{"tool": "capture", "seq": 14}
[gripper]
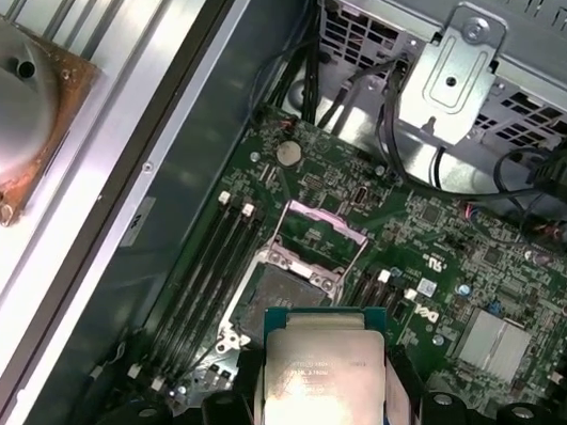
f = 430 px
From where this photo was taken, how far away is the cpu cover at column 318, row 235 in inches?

roughly 13.3 inches

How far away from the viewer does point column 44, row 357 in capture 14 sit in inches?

roughly 7.6 inches

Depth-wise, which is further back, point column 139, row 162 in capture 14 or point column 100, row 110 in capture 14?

point column 100, row 110 in capture 14

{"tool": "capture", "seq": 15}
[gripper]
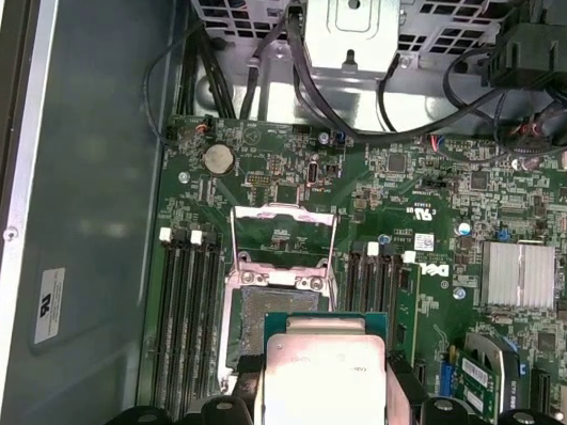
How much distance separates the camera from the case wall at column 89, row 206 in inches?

roughly 8.2 inches

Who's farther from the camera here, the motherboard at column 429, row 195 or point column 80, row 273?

the motherboard at column 429, row 195

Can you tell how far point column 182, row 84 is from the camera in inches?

roughly 12.4 inches

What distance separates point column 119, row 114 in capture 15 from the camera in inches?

roughly 9.0 inches

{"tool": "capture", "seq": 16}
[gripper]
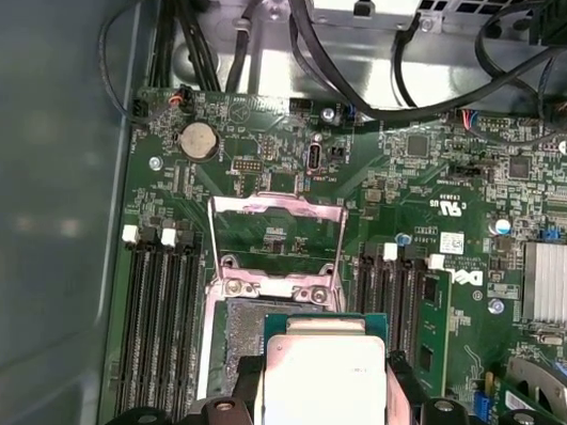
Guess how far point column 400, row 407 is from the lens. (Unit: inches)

roughly 5.0 inches

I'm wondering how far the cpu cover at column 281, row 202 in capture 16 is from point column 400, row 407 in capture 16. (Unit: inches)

roughly 5.2 inches

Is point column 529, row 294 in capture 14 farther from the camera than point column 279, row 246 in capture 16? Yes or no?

yes

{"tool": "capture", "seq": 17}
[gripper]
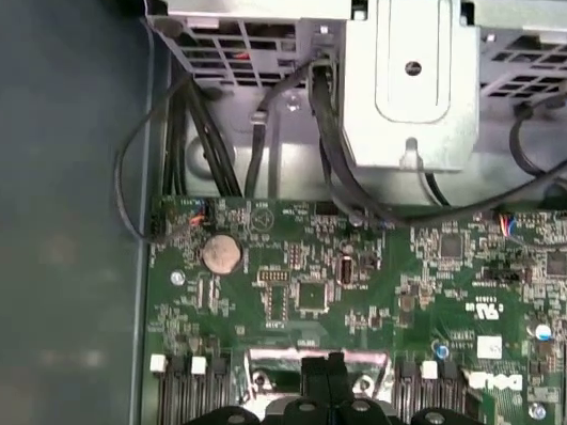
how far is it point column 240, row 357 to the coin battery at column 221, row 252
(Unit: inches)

roughly 2.2 inches

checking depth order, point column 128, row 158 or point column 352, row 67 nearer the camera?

point column 352, row 67

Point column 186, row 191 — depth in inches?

roughly 9.7 inches

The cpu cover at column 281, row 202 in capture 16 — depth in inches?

roughly 9.2 inches

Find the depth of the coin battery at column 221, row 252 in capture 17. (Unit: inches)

roughly 8.8 inches

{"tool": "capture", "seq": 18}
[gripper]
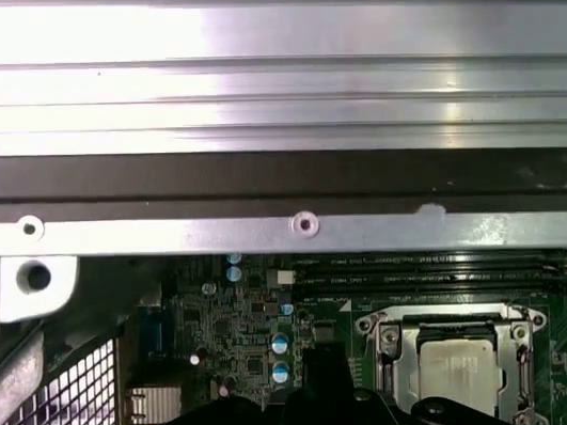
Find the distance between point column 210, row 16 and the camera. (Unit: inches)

roughly 9.8 inches

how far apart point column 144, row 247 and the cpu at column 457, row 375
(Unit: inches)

roughly 7.7 inches

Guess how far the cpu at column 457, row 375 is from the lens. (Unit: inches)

roughly 8.5 inches

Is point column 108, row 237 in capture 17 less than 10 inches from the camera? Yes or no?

yes

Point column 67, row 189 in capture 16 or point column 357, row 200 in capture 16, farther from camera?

point column 357, row 200 in capture 16

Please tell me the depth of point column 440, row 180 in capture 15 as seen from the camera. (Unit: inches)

roughly 11.4 inches

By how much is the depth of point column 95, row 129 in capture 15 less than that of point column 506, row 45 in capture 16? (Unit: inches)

1.8 inches

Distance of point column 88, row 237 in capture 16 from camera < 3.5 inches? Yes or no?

no

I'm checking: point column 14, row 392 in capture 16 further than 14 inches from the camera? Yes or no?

no

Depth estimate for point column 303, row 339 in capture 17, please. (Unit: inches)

roughly 9.0 inches

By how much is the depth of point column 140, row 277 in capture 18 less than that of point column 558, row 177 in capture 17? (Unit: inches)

2.4 inches

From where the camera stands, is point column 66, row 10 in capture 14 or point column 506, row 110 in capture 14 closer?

point column 506, row 110 in capture 14

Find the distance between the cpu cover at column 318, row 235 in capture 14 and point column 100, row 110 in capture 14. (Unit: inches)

roughly 8.6 inches

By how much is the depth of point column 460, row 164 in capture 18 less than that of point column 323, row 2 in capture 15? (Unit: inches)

5.5 inches

